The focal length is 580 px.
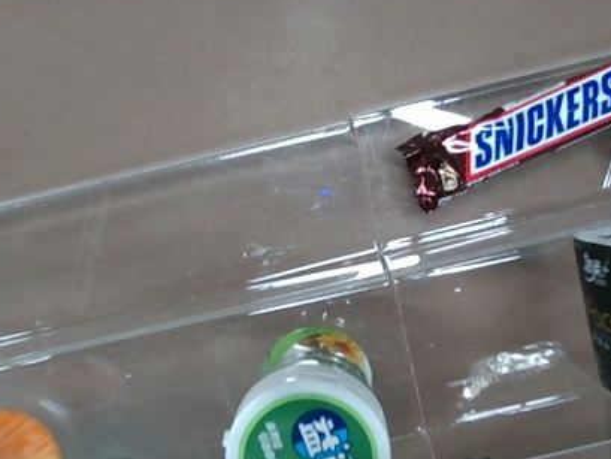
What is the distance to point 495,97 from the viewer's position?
1.114ft

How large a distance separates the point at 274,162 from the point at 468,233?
12.4 cm

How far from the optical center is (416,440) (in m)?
0.35

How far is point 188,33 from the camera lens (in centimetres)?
35.2

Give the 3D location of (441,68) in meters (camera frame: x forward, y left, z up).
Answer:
(0.342, -0.081, 0.095)

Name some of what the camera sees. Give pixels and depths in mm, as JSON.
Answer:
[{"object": "green gum", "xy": [308, 452], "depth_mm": 182}]

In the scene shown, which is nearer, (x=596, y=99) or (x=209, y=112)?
(x=596, y=99)

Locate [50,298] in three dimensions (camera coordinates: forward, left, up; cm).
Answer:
(36.3, 15.8, -4.3)

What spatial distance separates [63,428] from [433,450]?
0.769 ft

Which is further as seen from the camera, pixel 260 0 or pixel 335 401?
pixel 260 0

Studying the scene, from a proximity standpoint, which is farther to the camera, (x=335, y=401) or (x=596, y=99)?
(x=596, y=99)

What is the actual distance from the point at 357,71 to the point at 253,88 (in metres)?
0.06

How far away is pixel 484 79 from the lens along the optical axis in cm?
34.0

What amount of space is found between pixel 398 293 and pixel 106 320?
0.18 m

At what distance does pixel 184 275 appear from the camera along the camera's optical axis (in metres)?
0.36

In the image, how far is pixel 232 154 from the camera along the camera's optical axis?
35.2 centimetres

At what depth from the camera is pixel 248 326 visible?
354mm

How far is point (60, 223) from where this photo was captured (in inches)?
14.22
